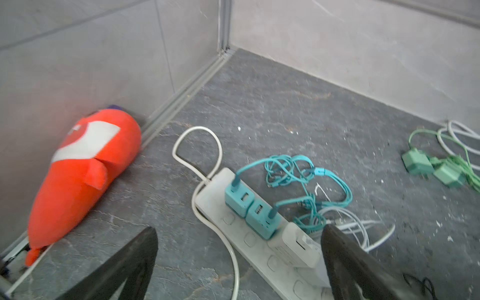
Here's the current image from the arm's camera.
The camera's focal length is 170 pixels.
The real-world width of the green plug at (417, 164) is close to 5cm.
When the green plug at (417, 164) and the white power strip at (282, 276) are compared by distance to the camera, the closer is the white power strip.
